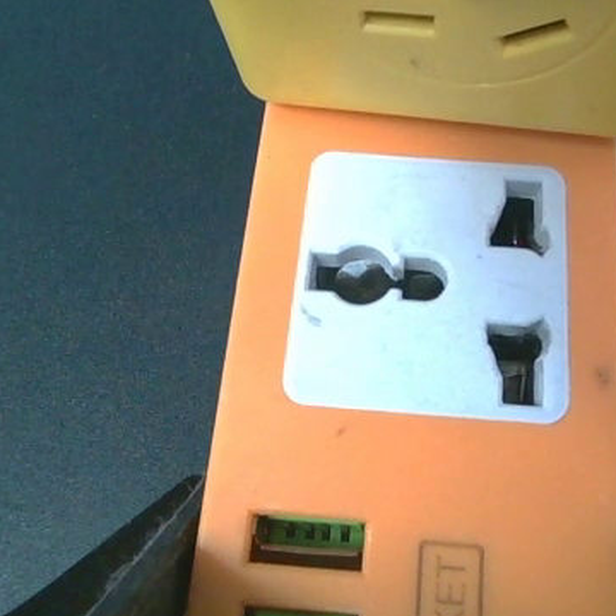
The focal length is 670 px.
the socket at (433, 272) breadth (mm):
33
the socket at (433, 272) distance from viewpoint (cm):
8
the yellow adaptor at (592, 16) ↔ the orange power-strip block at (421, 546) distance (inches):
2
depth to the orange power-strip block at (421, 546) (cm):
7
